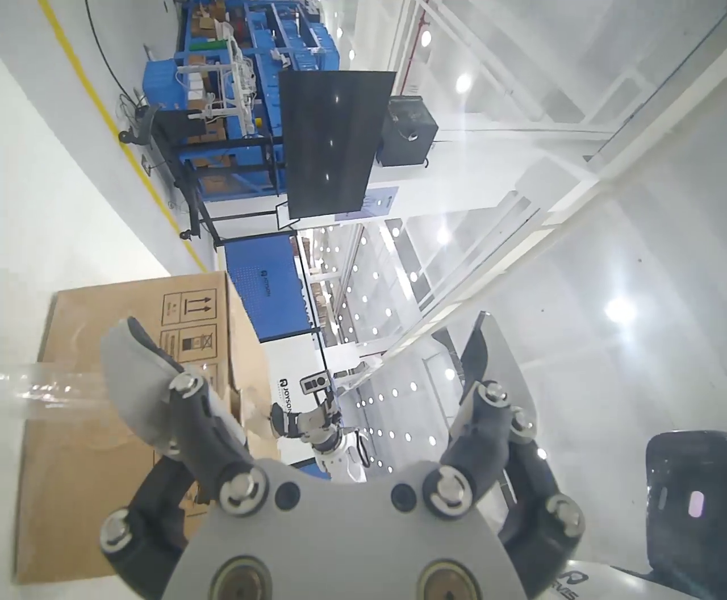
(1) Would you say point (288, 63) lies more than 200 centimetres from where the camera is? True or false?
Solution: true
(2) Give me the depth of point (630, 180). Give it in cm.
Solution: The camera is 335.1 centimetres from point (630, 180).
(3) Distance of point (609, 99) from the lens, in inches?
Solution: 117.1 inches or so.
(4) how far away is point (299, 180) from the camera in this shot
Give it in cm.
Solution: About 242.7 centimetres from the camera.
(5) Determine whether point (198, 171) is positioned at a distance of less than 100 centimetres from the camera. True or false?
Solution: false
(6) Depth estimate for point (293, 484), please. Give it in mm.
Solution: Looks like 60 millimetres.
